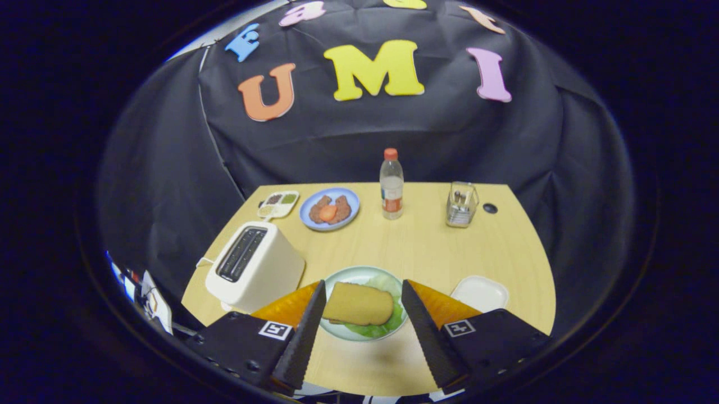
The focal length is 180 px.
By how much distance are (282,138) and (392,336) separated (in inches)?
35.33

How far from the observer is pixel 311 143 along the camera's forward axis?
0.733 metres

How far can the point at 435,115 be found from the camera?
586 millimetres

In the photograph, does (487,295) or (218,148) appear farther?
(218,148)

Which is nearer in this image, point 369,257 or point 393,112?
point 369,257

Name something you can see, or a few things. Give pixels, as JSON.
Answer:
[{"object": "bread", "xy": [358, 303]}]

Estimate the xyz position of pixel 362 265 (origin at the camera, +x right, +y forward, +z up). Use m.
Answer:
(-0.005, 0.418, -0.166)

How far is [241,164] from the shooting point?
0.787m

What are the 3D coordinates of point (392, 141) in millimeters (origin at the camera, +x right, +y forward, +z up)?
(116, 696, 304)

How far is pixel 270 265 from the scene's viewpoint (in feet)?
0.953

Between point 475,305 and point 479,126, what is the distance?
0.730 m

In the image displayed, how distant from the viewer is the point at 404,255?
428mm

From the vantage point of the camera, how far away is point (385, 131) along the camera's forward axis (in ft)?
2.211

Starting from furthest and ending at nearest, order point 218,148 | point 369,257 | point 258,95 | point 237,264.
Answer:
1. point 218,148
2. point 258,95
3. point 369,257
4. point 237,264

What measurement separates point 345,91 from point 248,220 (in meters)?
0.691

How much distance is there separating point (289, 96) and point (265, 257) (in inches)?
28.29

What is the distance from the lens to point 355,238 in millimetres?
491

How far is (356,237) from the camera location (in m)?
0.496
